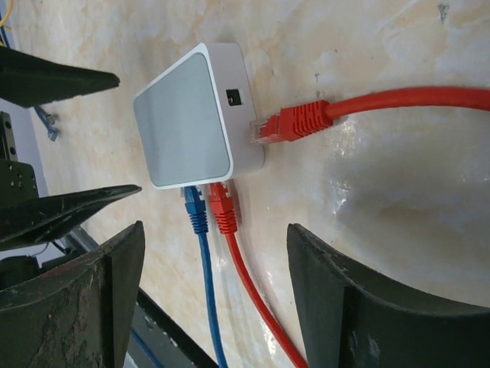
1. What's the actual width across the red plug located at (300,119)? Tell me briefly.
The red plug located at (300,119): about 15mm.
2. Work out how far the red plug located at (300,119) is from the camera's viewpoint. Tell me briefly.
146mm.
